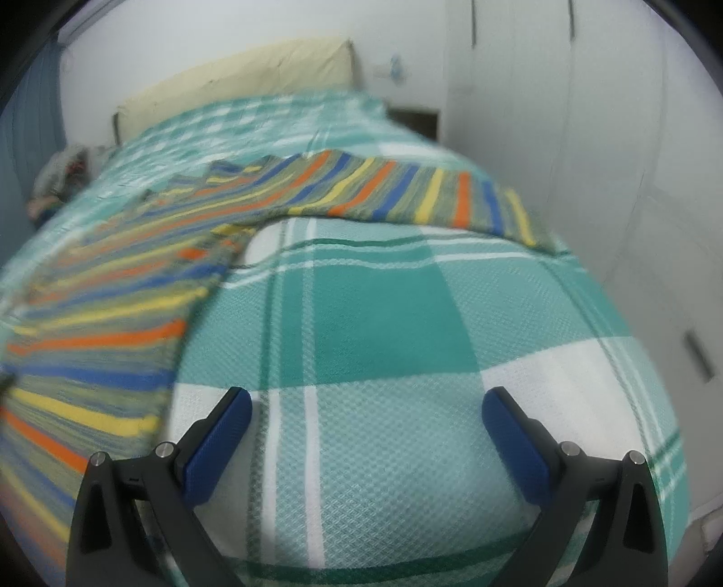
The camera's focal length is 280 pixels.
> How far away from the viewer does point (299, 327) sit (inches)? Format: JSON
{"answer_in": 5.3}
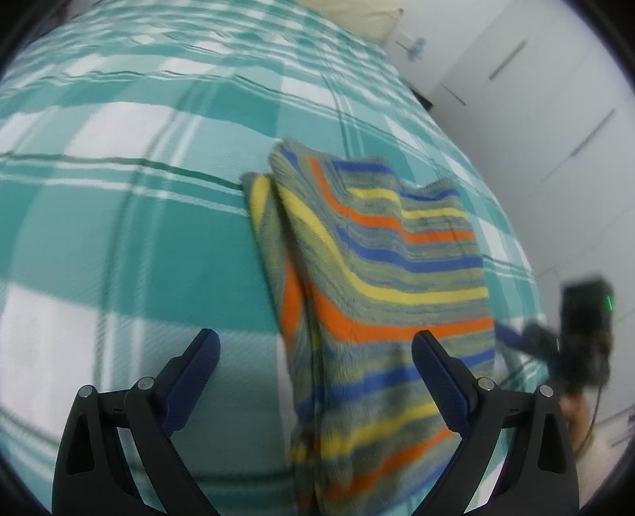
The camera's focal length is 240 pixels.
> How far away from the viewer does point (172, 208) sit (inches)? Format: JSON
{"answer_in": 4.6}
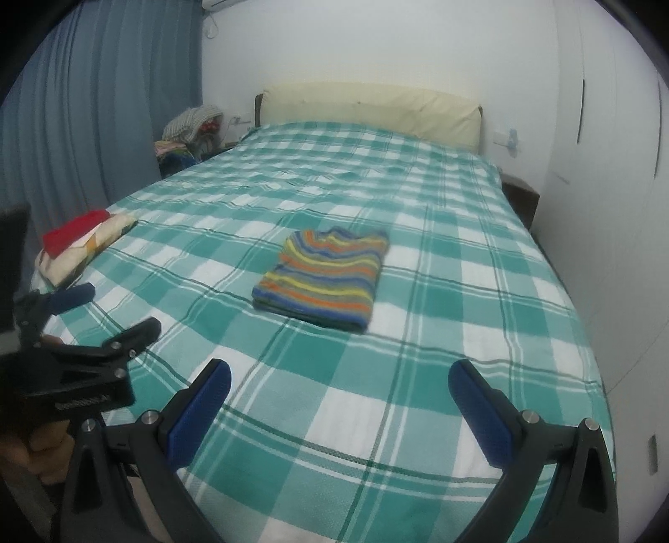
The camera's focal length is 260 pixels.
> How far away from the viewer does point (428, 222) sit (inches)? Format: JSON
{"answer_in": 24.6}
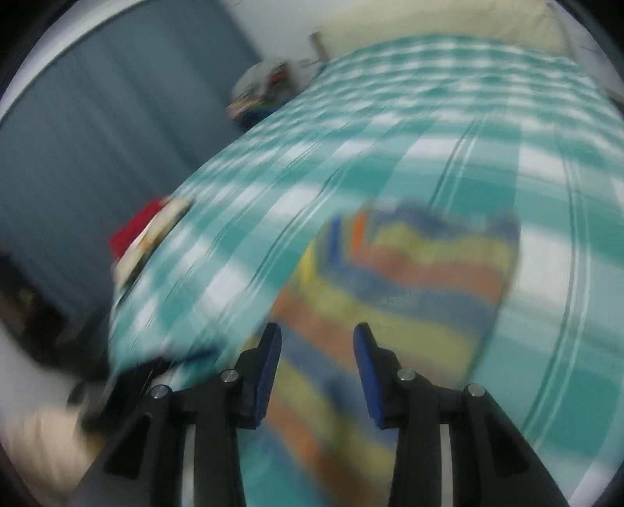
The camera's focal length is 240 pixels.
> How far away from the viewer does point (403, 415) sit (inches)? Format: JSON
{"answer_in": 2.5}
